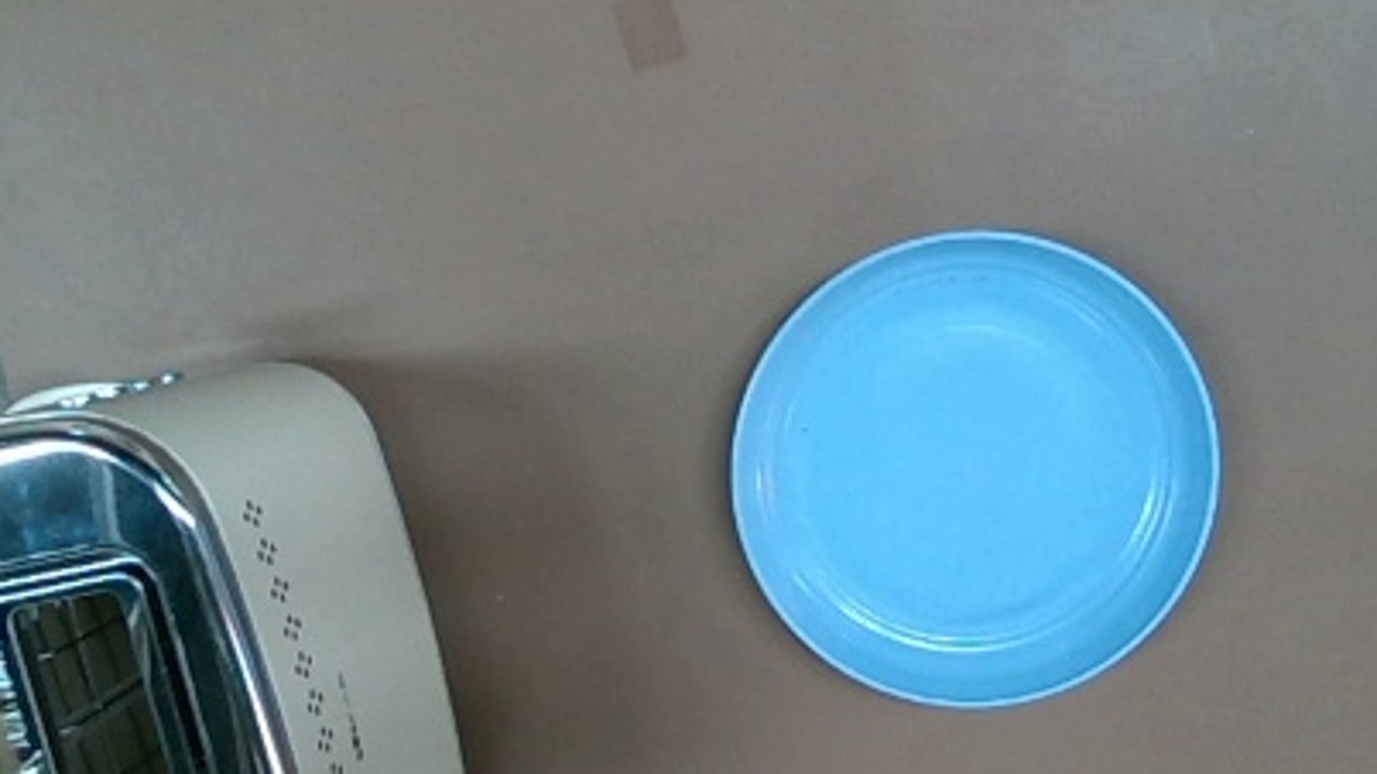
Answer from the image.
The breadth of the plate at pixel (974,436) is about 7.8 inches.
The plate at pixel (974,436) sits 21.8 inches from the camera.
